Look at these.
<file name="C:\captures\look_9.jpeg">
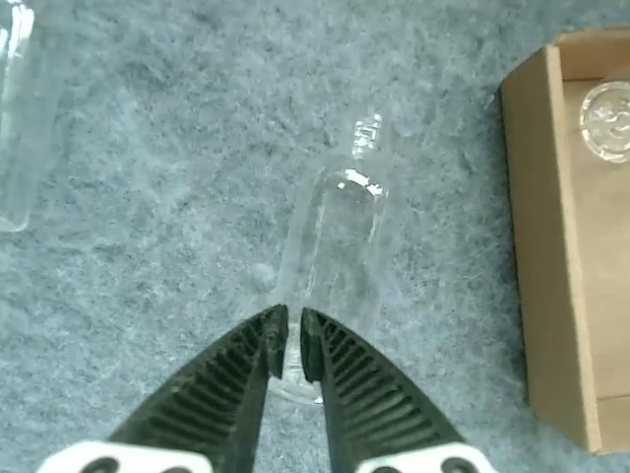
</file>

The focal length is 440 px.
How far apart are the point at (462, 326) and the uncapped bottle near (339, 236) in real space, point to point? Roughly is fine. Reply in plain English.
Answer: Approximately 69 mm.
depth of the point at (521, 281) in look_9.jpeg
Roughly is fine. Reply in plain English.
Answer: I'd say 199 mm.
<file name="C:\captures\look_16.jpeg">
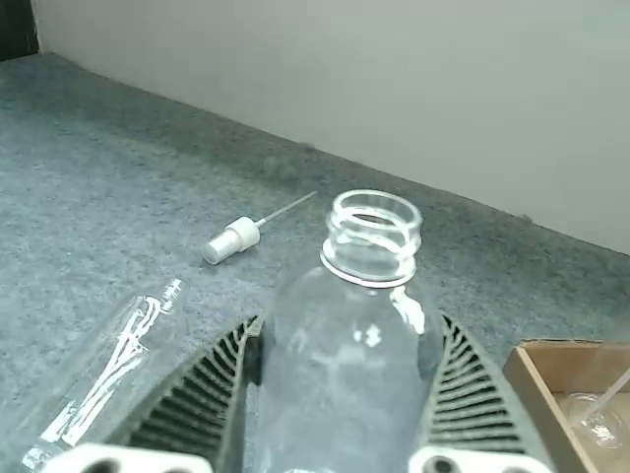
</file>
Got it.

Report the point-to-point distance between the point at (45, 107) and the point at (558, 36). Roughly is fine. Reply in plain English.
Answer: It's about 526 mm.
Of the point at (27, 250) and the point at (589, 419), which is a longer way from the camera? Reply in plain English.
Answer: That would be the point at (27, 250).
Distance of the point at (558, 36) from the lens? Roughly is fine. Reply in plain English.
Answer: Depth: 364 mm.
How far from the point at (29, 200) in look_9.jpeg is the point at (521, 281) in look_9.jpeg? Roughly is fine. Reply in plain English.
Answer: About 215 mm apart.
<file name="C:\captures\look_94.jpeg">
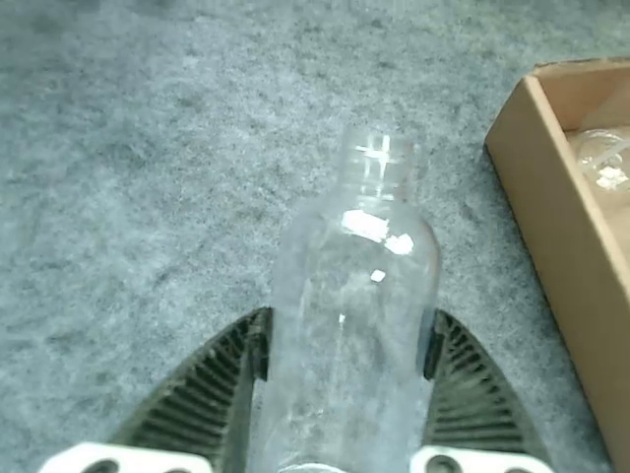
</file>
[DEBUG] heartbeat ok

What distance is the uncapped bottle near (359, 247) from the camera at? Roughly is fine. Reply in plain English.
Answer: 120 mm or so.
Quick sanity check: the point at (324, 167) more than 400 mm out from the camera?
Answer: no
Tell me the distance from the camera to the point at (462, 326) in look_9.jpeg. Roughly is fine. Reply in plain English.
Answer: Roughly 201 mm.
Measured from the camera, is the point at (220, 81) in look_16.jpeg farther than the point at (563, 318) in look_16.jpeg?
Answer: yes
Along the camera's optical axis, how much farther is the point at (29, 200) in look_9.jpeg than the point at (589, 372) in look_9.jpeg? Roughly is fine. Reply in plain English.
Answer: About 27 mm further away.
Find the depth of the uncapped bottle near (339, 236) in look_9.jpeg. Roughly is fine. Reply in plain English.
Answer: It's 197 mm away.
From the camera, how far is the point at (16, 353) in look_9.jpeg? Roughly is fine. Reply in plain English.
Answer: Around 187 mm.
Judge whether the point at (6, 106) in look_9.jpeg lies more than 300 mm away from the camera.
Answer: no
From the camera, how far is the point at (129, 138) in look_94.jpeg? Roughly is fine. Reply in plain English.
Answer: Approximately 190 mm.
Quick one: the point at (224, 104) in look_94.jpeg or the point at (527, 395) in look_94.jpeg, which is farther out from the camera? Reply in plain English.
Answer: My answer is the point at (224, 104) in look_94.jpeg.
